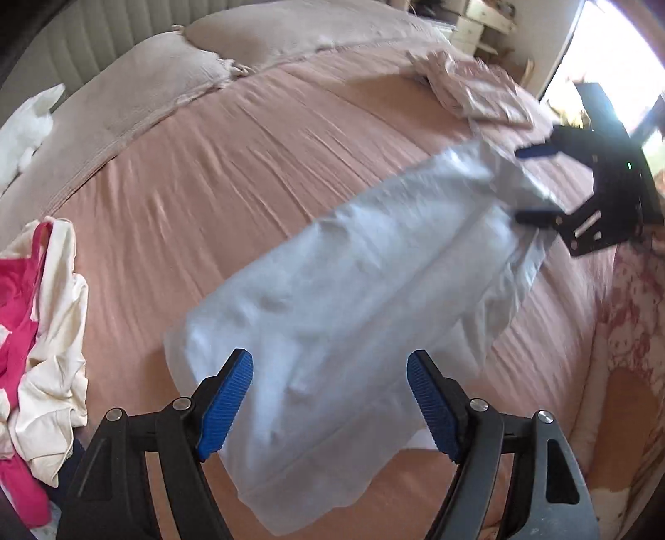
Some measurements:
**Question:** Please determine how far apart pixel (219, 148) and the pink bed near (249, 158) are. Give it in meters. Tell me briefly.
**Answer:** The straight-line distance between pixel (219, 148) and the pink bed near (249, 158) is 0.04 meters.

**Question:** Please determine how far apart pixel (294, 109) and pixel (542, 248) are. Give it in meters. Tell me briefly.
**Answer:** The straight-line distance between pixel (294, 109) and pixel (542, 248) is 0.32 meters.

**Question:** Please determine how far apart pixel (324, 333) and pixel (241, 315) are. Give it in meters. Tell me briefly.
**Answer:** The straight-line distance between pixel (324, 333) and pixel (241, 315) is 0.06 meters.

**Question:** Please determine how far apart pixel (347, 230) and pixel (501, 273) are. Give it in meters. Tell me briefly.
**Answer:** The straight-line distance between pixel (347, 230) and pixel (501, 273) is 0.14 meters.

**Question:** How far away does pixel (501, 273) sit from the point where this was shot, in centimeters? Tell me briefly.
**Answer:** Pixel (501, 273) is at a depth of 18 centimeters.

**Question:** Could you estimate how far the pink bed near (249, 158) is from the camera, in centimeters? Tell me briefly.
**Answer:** Along the camera's viewing axis, the pink bed near (249, 158) is 22 centimeters out.

